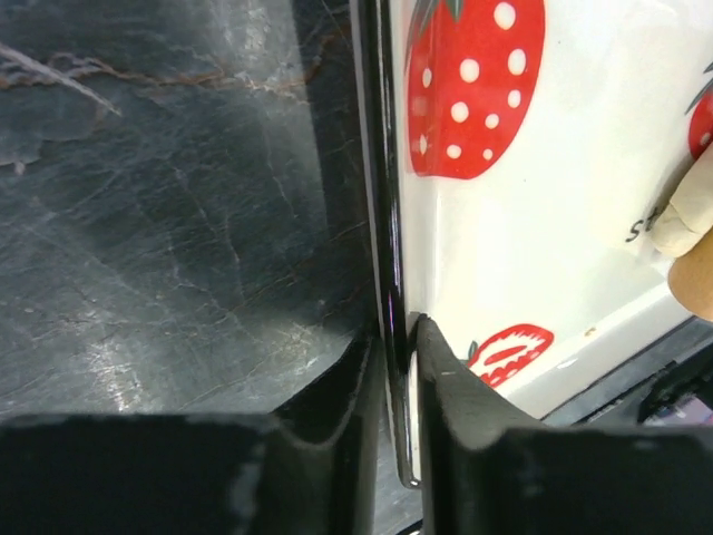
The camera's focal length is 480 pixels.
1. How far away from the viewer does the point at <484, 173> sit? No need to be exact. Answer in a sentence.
I'd estimate 128 mm.
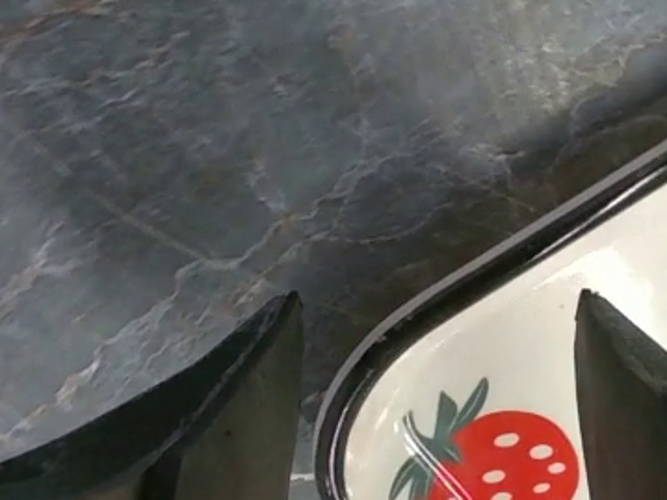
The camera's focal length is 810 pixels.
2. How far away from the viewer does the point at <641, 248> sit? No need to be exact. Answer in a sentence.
I'd estimate 174 mm.
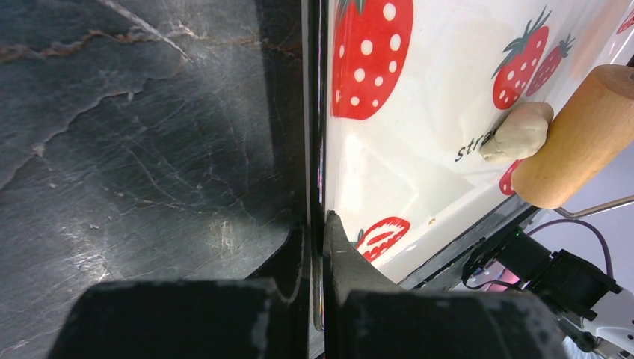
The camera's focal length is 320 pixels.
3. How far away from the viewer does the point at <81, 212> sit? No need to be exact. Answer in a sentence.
I'd estimate 85 mm.
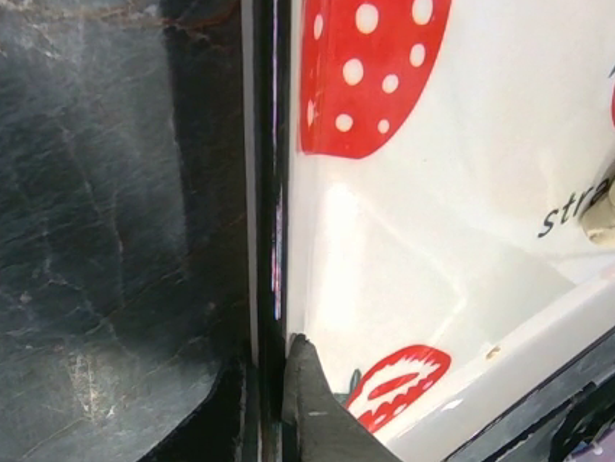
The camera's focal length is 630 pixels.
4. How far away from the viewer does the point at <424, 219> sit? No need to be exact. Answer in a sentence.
I'd estimate 164 mm.
